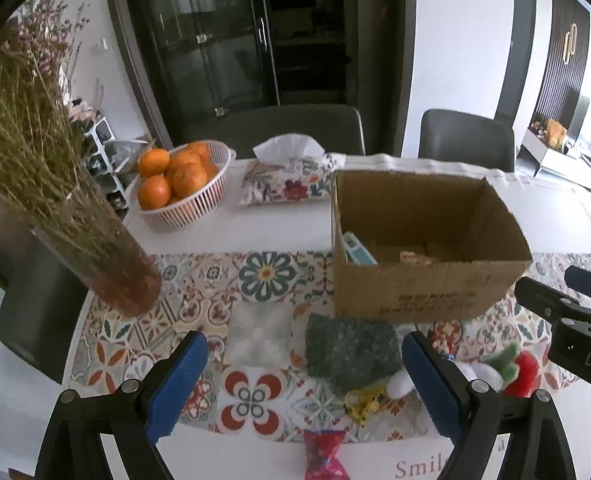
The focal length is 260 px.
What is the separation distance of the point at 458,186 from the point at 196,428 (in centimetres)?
48.9

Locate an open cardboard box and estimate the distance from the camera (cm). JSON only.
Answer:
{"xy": [428, 288], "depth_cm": 23.8}

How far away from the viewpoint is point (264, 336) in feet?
1.098

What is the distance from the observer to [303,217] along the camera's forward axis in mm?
472

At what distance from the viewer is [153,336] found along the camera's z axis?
34.5 cm

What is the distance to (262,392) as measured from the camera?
0.284 meters

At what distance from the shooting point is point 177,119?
1.425 m

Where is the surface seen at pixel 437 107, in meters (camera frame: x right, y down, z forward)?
(0.778, -0.767, 1.139)

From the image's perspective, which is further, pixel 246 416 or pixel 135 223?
pixel 135 223

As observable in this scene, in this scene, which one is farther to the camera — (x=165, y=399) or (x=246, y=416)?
(x=246, y=416)

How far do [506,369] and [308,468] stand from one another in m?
0.271

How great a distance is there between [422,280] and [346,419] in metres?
0.191

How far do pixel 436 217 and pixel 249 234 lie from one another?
317 millimetres

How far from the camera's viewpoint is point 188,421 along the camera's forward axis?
259 millimetres

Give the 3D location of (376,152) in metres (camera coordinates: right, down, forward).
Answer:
(0.558, -0.626, 1.661)

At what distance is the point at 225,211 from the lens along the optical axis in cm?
50.6

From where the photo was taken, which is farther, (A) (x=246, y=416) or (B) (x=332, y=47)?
(B) (x=332, y=47)

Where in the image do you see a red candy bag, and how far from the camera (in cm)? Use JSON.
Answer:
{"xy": [324, 459], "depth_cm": 20.0}

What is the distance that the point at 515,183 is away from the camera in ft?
1.659

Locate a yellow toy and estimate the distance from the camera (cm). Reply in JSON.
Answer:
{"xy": [364, 400], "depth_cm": 24.9}

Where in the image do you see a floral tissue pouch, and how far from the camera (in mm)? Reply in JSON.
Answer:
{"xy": [287, 180], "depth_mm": 467}

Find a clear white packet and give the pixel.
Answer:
(258, 334)
